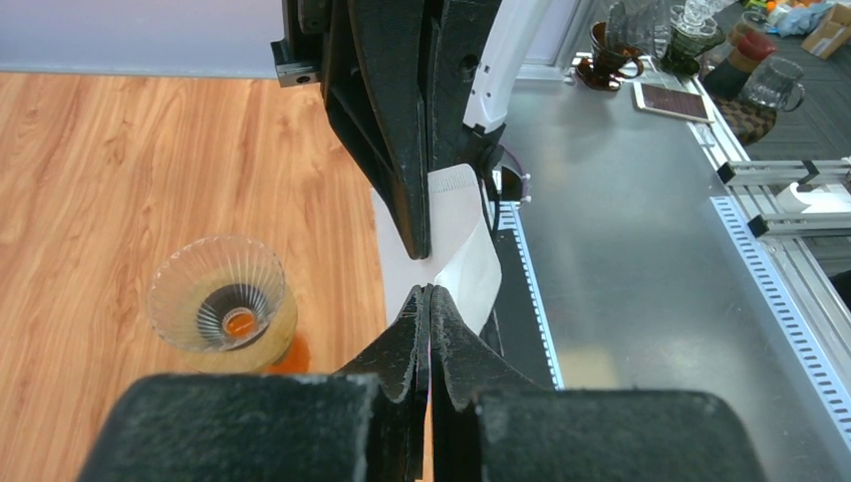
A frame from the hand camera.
The horizontal offset in the image from the tool tip to the paper seen at (459, 268) is 0.4 inches to the right.
From the lens, the paper seen at (459, 268) is about 6.3 inches away.
